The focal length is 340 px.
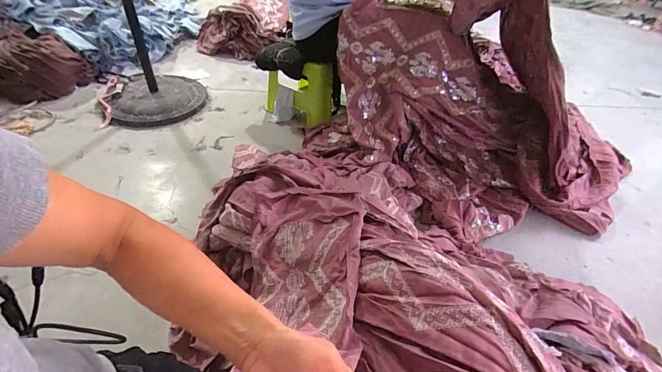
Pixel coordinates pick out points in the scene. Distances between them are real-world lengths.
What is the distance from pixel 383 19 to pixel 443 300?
0.865 metres

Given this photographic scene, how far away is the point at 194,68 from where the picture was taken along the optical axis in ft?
5.459

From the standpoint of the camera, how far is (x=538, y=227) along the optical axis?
103.2 centimetres

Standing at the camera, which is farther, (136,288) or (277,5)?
(277,5)

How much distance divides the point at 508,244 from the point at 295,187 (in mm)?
655

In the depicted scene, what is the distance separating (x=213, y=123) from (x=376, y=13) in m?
0.736

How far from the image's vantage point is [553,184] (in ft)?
3.440

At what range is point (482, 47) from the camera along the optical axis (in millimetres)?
1799

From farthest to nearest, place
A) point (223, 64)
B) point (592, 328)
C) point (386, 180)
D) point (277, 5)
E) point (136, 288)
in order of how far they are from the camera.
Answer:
1. point (277, 5)
2. point (223, 64)
3. point (386, 180)
4. point (592, 328)
5. point (136, 288)

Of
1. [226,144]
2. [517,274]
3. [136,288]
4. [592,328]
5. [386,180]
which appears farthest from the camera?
[226,144]

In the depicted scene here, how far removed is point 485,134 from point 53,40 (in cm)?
175.1

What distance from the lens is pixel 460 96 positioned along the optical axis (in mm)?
1058

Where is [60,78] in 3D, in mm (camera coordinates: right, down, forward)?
(-1087, -433, 1360)

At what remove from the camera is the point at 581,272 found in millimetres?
925

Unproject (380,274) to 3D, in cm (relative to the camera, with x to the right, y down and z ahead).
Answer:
(7.3, 13.1, 49.9)

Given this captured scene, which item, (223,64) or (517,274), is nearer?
(517,274)

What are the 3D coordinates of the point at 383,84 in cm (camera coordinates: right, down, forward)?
(16.4, -31.7, 105.2)

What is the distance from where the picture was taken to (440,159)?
3.819 ft

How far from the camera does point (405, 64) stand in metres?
1.031

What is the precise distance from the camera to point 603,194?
1.115 m

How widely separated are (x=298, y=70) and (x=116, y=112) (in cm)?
71.8

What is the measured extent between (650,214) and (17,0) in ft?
8.601
